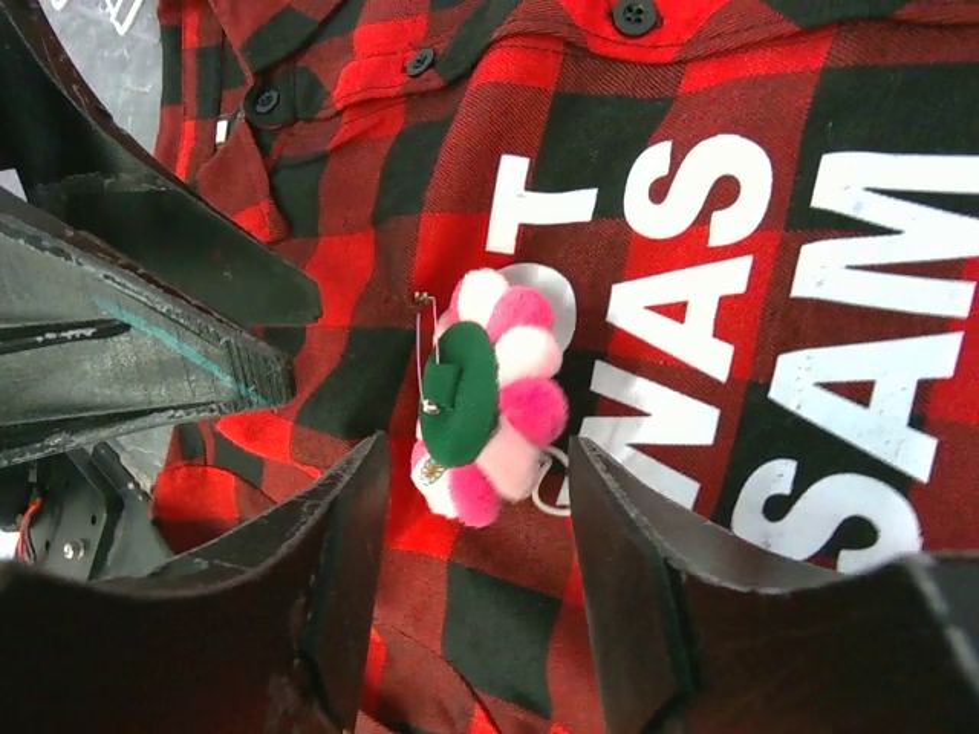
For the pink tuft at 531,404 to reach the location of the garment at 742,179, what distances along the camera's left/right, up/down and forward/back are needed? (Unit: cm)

right 5.6 centimeters, up 5.9 centimeters, forward 0.3 centimeters

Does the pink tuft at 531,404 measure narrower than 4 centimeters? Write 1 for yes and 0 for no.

1

